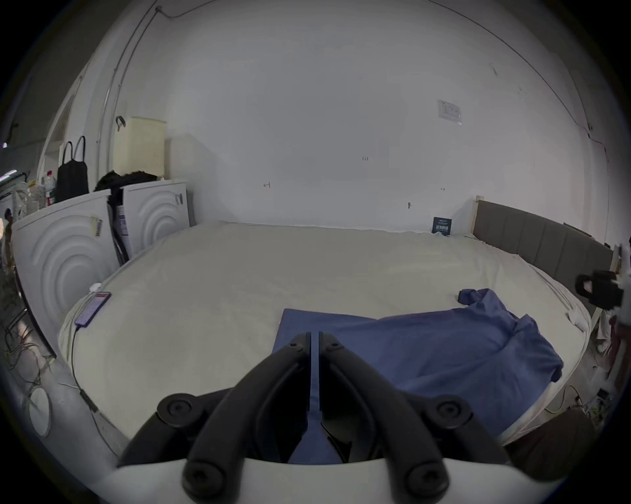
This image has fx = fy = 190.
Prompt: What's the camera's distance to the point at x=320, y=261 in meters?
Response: About 0.633 metres from the camera.

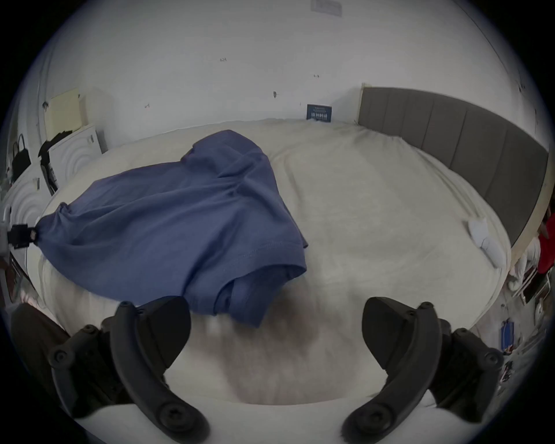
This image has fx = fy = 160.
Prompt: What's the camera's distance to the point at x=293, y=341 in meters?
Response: About 0.104 metres from the camera.

